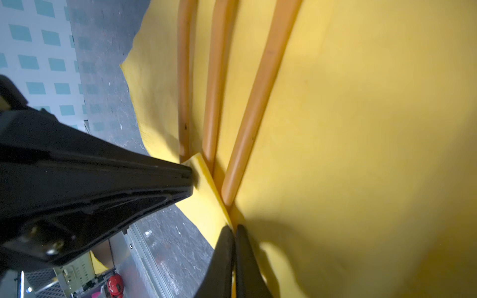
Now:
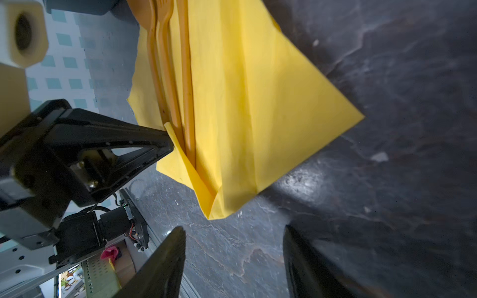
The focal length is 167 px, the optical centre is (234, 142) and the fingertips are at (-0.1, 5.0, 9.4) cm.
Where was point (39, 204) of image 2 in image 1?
out of view
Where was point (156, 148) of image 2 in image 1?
[169, 195]
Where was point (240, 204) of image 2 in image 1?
out of view
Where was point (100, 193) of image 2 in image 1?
[65, 258]
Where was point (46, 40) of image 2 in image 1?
out of view
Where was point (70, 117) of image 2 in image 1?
[9, 139]
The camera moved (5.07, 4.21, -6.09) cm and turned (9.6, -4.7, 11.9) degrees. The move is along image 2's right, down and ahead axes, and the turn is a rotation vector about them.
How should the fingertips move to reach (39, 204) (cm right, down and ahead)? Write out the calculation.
Match in image 1: out of view, so can't triangulate
Depth by eye ≈ 10.6 cm
Right of the camera ≈ -12.4 cm
Down from the camera ≈ 3.7 cm
From the fingertips = (right, down, depth) - fingertips = (-12.4, 3.7, 10.6) - (-0.1, 5.0, 9.4) = (-12.3, -1.3, 1.2) cm
Between the fingers? no
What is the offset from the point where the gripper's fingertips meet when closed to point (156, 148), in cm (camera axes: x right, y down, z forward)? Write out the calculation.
Match in image 1: (169, 195)
Lens distortion: small
Corrected for the turn = (169, 195) rotated by (-9.6, 4.7, -11.9) degrees = (196, 238)
Parallax in y = 238 - 148 = 90 px
Pixels from centre = 238 - 142 = 96 px
Depth = (focal length · move down - pixels from centre · move ahead) / parallax = (167 · 4.21 - 96 · (-6.09)) / 90 = (703.07 - (-584.64)) / 90 = 1287.71 / 90 = 14.3 cm
Right of the camera = (x - centre x) · depth / focal length = (156 - 234) · 14.3 / 167 = -6.7 cm
Down from the camera = (y - centre y) · depth / focal length = (148 - 142) · 14.3 / 167 = 0.5 cm
From the fingertips = (right, down, depth) - fingertips = (-6.7, 0.5, 14.3) - (-0.1, 5.0, 9.4) = (-6.6, -4.5, 4.9) cm
Between the fingers? no
